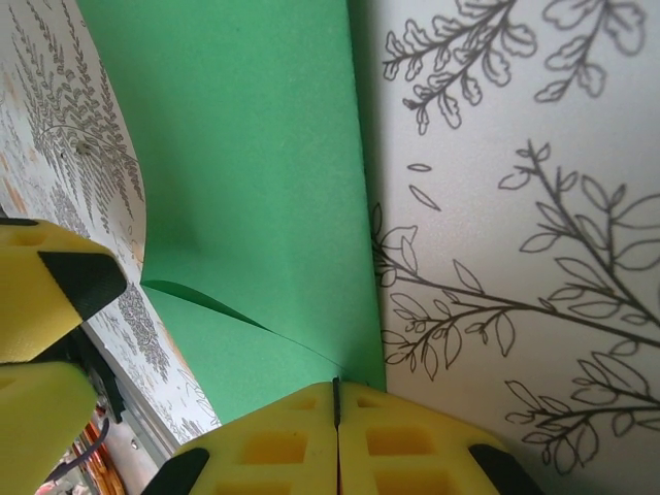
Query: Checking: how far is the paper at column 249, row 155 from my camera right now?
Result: Estimated at 8.4 centimeters.
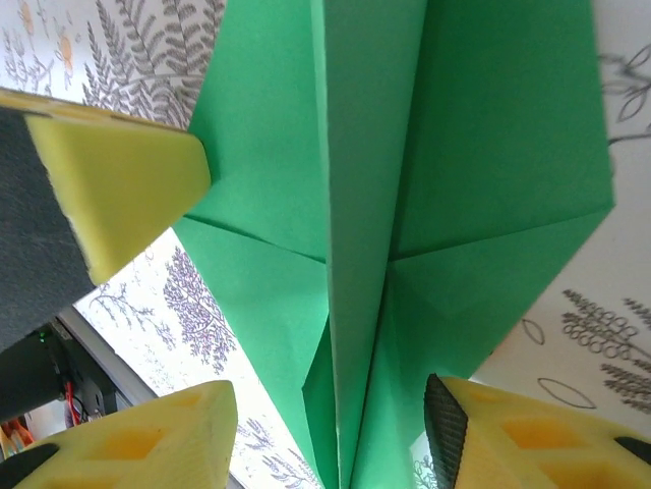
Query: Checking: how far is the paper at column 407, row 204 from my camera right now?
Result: Estimated at 9.8 centimeters.
